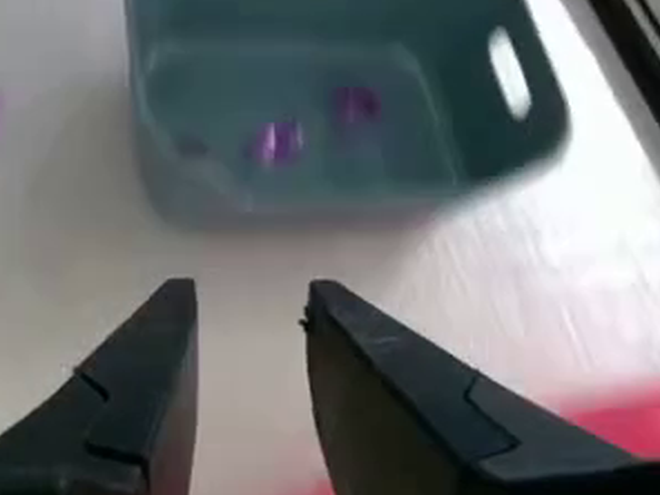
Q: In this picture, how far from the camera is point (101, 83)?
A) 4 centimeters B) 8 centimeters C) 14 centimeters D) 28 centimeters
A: D
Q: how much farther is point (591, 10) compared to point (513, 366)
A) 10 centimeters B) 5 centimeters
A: A
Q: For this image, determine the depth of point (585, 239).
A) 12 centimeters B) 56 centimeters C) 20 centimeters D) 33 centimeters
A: D
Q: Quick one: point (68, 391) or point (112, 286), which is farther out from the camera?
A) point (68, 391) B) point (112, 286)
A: B
